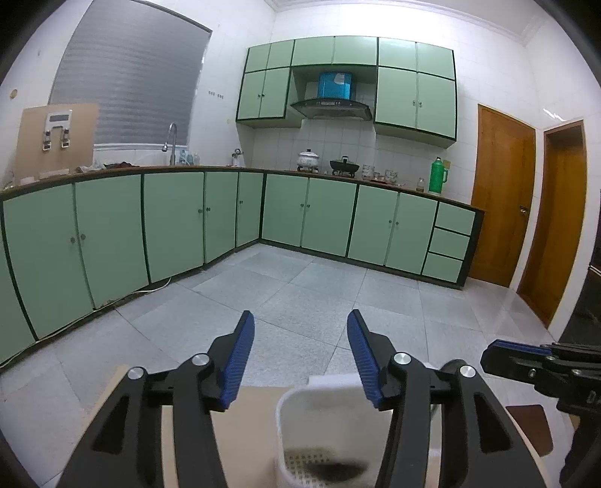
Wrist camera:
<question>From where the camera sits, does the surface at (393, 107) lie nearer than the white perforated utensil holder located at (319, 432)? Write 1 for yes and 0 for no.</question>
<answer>0</answer>
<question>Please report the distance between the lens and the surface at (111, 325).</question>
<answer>0.87 m</answer>
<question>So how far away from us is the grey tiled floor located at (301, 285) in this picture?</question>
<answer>1.62 m</answer>
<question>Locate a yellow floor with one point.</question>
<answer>I can't tell, because I don't see any yellow floor.</answer>
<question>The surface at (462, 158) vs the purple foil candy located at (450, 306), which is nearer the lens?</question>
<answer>I can't answer that: there isn't a purple foil candy in the photo.</answer>
